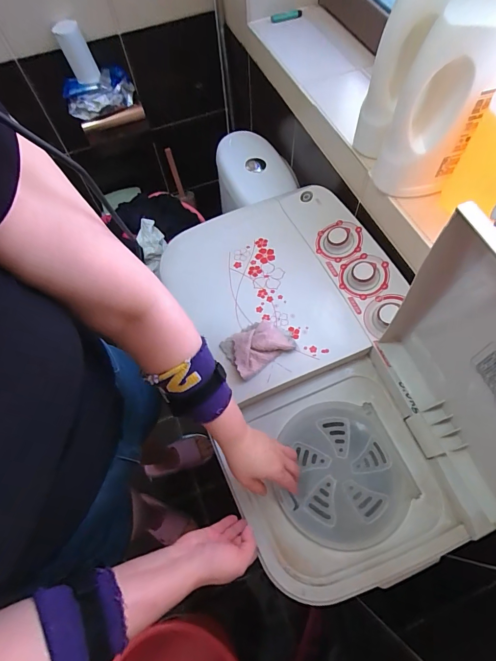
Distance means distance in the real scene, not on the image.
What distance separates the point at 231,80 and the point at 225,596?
1863 millimetres

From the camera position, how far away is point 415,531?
0.537m

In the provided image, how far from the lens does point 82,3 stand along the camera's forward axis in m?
1.076

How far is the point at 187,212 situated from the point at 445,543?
3.349 ft

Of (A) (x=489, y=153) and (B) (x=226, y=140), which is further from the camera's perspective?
(B) (x=226, y=140)

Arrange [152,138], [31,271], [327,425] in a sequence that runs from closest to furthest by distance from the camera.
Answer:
[31,271] → [327,425] → [152,138]

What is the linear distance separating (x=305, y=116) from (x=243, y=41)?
384 mm

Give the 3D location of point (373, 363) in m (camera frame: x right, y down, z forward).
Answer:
(0.222, 0.058, 0.633)

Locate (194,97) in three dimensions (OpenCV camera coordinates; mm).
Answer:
(-203, -891, 1364)

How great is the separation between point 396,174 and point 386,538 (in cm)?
56.8

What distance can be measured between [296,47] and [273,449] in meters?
0.923

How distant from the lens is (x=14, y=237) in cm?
25.4

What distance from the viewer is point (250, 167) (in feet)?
3.177

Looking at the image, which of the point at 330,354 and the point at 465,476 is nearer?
the point at 465,476

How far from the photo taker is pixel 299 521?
56.3cm

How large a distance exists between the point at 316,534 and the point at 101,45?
1502mm

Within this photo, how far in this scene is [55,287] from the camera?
0.989 ft

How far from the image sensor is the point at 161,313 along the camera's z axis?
38.5 cm

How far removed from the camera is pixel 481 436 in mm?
520

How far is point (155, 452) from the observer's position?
47.53 inches

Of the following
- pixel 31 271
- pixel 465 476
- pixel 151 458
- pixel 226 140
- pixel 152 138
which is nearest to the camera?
pixel 31 271

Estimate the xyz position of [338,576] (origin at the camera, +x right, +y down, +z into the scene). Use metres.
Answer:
(0.134, 0.363, 0.528)

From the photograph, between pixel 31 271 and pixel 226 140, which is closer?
pixel 31 271
